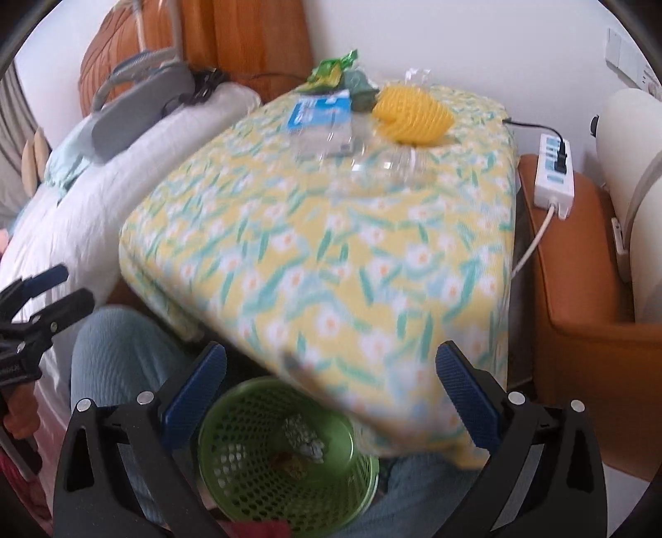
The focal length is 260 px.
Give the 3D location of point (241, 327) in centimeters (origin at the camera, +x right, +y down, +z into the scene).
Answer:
(-5.9, 3.7, 16.1)

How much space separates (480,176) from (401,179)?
0.269ft

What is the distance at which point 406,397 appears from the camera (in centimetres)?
12.1

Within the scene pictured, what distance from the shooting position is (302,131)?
220mm

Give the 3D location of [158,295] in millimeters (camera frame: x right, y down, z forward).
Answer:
(-232, 31, 288)

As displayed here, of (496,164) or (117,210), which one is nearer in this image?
(496,164)

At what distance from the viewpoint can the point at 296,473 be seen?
430 millimetres

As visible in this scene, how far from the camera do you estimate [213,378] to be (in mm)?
88

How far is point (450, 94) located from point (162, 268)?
50.2 cm

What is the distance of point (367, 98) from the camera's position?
0.275 meters

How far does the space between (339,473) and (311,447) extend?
90 millimetres

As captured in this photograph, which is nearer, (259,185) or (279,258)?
(279,258)

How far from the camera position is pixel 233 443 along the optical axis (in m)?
0.363

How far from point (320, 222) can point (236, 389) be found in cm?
29.0

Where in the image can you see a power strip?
(555, 174)

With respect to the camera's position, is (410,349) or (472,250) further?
(472,250)

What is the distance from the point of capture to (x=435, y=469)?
0.147m

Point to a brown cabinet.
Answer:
(579, 282)

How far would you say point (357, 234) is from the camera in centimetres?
18.3
